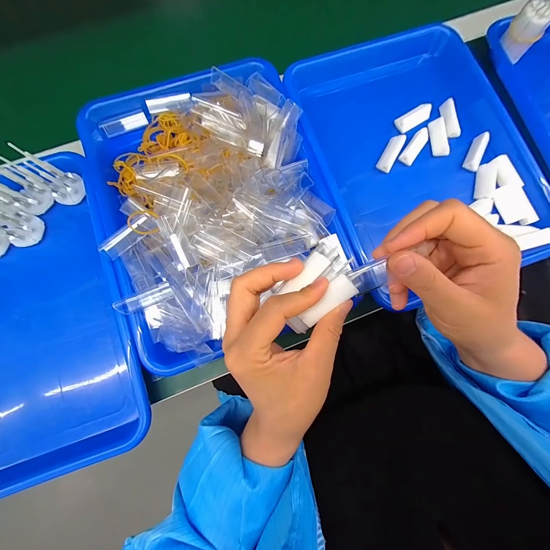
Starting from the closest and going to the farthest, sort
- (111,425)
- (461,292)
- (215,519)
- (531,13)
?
(461,292) < (215,519) < (111,425) < (531,13)

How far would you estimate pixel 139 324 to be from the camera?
0.886 ft

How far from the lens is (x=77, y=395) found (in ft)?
0.901

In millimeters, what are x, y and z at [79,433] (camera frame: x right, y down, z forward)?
(-200, 162, 266)

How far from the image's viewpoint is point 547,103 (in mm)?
467

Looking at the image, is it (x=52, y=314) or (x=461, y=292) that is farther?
(x=52, y=314)

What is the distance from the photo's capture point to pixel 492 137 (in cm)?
33.3

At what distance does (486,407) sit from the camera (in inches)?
7.47

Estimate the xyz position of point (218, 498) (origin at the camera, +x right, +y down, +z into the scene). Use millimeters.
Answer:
(-44, 174, 202)

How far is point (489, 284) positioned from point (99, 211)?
13.95 inches

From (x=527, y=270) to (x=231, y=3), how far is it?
1588 mm

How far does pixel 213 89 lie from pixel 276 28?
130.0cm

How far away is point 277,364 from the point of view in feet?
0.548

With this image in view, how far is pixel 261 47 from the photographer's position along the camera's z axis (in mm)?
1263

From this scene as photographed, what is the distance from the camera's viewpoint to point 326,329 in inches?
7.06

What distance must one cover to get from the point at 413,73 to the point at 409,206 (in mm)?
201

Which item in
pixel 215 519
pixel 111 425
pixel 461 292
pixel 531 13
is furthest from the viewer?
pixel 531 13

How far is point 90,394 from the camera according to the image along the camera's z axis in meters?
0.276

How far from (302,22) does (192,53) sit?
531mm

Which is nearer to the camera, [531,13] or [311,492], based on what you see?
[311,492]

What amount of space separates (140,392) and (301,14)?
5.339 ft

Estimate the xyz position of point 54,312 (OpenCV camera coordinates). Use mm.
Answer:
(-245, 41, 288)

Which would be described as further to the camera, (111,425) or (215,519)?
(111,425)
